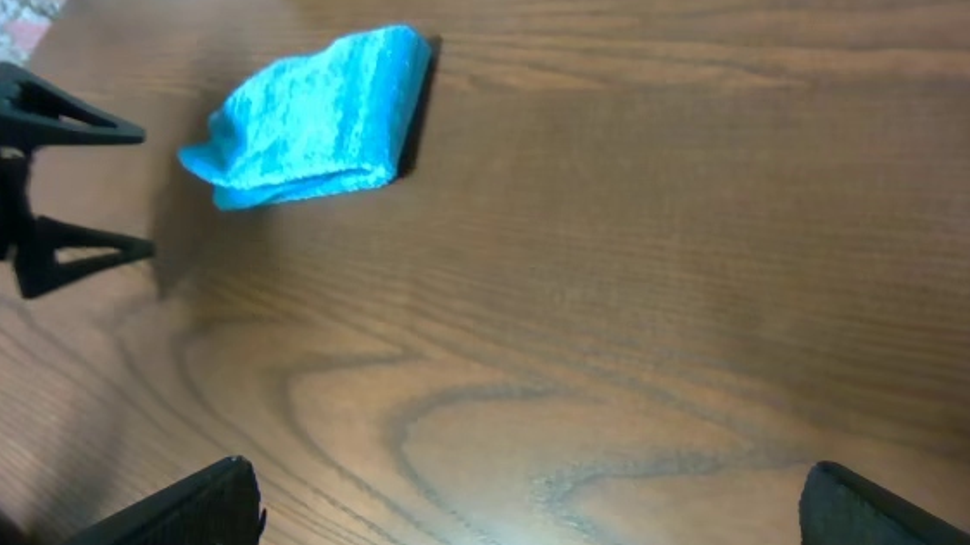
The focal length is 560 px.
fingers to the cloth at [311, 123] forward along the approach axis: 31 centimetres
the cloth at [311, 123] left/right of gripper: left
